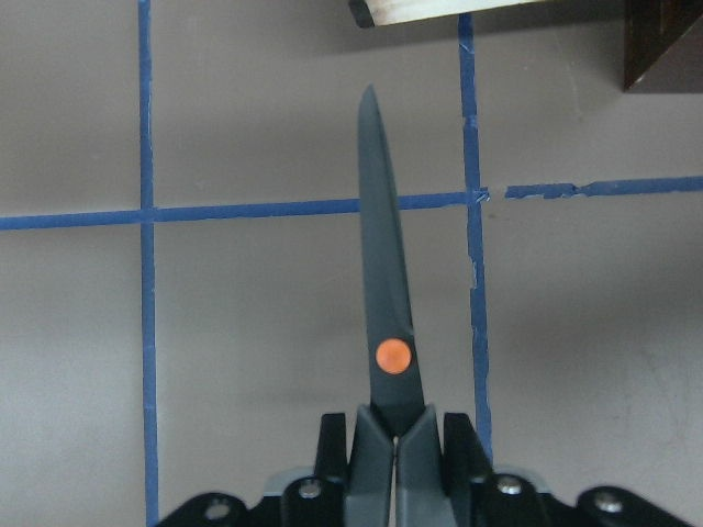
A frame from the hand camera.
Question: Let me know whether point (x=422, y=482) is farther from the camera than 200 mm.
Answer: no

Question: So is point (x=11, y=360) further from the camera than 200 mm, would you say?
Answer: yes

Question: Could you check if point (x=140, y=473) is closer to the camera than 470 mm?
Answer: yes

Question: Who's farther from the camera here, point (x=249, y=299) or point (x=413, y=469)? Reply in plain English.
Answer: Point (x=249, y=299).

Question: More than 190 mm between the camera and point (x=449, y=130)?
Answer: yes

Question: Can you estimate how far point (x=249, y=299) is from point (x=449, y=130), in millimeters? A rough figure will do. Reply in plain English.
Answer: 186 mm

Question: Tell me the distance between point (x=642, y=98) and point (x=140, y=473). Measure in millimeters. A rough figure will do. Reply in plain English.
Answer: Straight line: 442 mm.

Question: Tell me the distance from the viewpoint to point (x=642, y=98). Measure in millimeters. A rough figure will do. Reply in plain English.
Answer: Depth: 341 mm.

